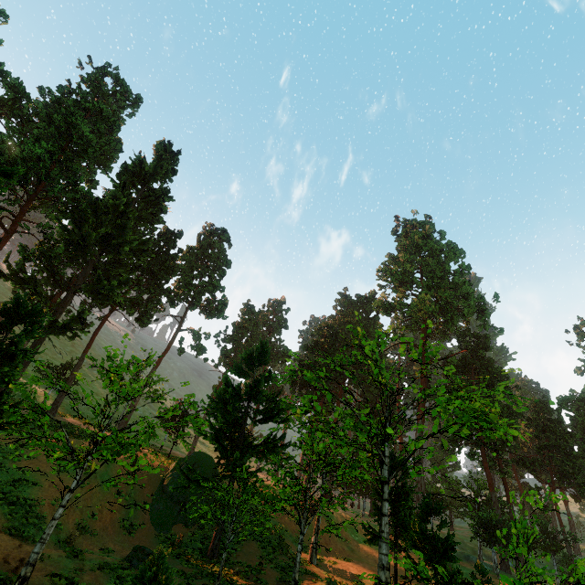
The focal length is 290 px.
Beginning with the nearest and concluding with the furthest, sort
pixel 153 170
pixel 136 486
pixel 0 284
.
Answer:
pixel 136 486
pixel 153 170
pixel 0 284

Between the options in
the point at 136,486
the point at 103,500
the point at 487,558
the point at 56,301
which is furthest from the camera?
the point at 487,558

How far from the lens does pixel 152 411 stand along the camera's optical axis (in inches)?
2003

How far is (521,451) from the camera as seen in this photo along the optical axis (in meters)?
61.8

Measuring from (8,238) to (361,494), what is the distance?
5106 centimetres

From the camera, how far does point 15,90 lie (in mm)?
28641

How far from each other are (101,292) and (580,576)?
3259cm

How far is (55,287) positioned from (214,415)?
2038cm

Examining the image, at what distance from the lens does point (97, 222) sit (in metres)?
29.3

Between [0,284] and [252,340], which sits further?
[0,284]

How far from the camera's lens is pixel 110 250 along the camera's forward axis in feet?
108

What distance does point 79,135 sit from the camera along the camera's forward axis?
29375mm

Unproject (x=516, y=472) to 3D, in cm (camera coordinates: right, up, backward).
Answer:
(4891, -3915, -6375)

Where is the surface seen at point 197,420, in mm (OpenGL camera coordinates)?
(-3593, -4878, -11109)

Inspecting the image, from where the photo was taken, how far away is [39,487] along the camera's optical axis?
632 inches

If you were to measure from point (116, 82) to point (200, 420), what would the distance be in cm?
5140

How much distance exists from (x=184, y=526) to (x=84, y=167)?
127 feet

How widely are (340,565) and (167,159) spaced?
46693 mm

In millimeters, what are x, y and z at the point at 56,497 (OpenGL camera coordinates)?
(-13001, -11291, -16094)

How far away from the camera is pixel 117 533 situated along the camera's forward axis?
17781 millimetres

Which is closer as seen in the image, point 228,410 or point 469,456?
point 228,410

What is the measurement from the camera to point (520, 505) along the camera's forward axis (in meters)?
5.53

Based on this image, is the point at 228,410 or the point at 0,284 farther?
the point at 0,284
